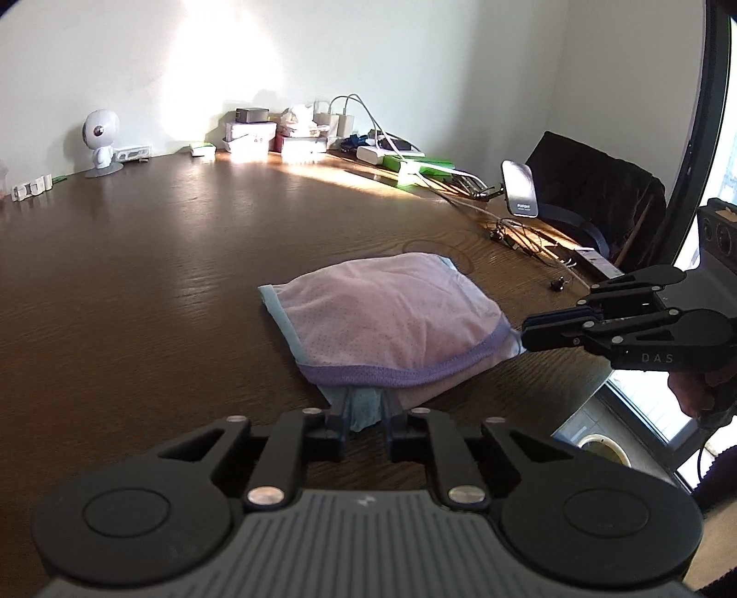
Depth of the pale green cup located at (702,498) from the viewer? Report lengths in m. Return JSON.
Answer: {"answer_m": null}
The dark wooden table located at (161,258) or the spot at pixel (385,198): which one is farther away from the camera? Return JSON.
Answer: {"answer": "spot at pixel (385,198)"}
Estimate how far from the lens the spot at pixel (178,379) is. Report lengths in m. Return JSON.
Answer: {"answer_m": 0.175}
